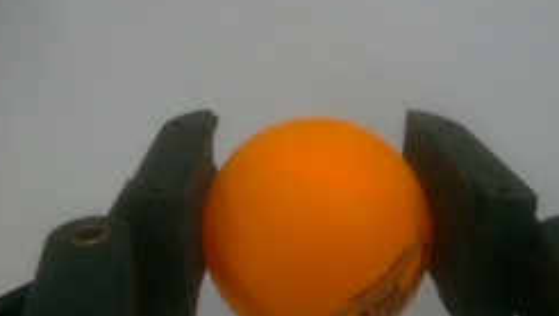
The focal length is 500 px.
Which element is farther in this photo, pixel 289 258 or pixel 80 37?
pixel 80 37

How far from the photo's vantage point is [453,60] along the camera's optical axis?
0.233 m

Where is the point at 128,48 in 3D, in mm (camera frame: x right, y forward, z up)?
(-70, 222, 50)

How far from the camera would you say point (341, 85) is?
0.220 m

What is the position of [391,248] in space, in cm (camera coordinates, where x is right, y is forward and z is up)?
(1.6, 7.3, -1.3)

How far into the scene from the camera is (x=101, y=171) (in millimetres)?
188

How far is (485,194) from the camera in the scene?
7.1 cm

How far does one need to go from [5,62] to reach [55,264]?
0.609 ft

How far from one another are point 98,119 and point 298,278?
0.153 metres

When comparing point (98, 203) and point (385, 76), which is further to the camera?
point (385, 76)

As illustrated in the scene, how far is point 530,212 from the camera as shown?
2.80 inches

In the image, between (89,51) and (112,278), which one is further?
(89,51)

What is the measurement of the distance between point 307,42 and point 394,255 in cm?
17.4

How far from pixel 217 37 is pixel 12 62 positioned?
9.2 centimetres

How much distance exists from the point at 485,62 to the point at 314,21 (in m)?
0.083

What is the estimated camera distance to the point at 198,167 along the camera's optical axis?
0.082m

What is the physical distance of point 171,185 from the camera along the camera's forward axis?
7.4 cm

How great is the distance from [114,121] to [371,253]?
0.154 meters

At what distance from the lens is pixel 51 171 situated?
0.611ft

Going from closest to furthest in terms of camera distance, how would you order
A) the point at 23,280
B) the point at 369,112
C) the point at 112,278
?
the point at 112,278 → the point at 23,280 → the point at 369,112

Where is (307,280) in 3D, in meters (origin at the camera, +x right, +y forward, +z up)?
(0.004, 0.071, -0.017)

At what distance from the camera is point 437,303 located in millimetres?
172

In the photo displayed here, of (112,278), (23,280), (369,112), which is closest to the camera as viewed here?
(112,278)
